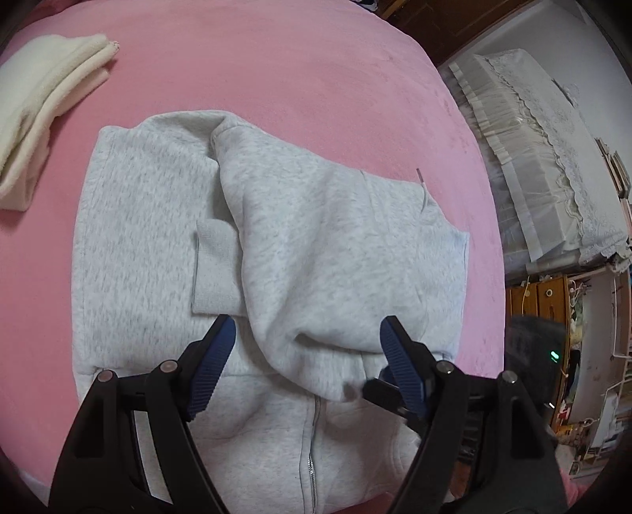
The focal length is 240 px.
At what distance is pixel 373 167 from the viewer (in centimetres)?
48.6

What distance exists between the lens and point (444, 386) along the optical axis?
68 millimetres

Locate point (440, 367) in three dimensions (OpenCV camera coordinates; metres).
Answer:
(0.049, 0.042, 0.077)

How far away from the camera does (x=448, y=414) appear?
0.181 feet

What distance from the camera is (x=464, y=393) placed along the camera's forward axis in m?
0.062

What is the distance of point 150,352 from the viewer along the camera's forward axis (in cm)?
18.3

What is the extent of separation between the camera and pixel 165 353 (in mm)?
191

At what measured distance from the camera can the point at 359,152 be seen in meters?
0.476

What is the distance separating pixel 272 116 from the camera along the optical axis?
40.3cm

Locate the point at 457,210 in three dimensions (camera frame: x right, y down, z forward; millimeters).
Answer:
(434, -141, 629)

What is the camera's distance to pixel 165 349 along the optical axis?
7.54 inches

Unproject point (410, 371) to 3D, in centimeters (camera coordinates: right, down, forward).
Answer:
(3.8, 4.4, 8.2)
